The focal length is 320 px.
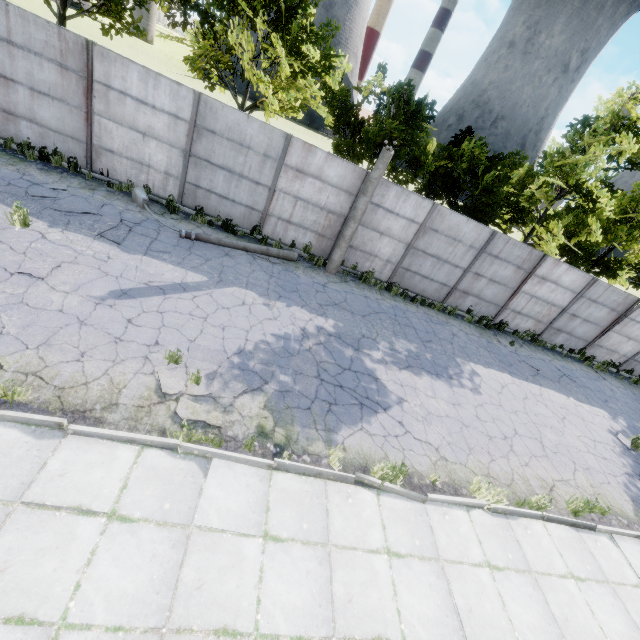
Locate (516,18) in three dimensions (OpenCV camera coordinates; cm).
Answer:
(4026, -6177, 6556)

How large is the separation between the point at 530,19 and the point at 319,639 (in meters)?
96.7

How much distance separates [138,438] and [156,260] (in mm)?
5417

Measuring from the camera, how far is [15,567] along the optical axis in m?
3.36

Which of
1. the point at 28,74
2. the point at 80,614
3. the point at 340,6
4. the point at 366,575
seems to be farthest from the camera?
the point at 340,6

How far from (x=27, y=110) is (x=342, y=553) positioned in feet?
48.7

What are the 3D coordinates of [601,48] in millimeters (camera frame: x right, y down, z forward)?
(57345, -55308, 65188)

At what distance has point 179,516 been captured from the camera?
14.1 feet

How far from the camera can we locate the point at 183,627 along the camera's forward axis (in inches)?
138

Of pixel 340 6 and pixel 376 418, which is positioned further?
pixel 340 6

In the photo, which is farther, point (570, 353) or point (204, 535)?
point (570, 353)

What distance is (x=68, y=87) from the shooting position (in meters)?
9.79

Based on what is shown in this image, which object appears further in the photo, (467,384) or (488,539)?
(467,384)

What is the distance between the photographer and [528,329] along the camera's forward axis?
1591 cm

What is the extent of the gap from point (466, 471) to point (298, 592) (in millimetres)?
4563

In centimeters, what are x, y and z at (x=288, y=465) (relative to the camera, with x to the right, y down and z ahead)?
(-53, 244, 536)

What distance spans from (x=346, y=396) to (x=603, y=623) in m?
5.82

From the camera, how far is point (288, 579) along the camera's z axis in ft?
13.9

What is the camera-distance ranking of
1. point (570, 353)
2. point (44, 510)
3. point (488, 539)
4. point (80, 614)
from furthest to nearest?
point (570, 353), point (488, 539), point (44, 510), point (80, 614)

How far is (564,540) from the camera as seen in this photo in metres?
6.63

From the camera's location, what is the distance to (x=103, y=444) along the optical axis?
15.1ft

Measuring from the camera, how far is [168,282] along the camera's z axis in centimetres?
809

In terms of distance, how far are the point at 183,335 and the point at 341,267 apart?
778 cm
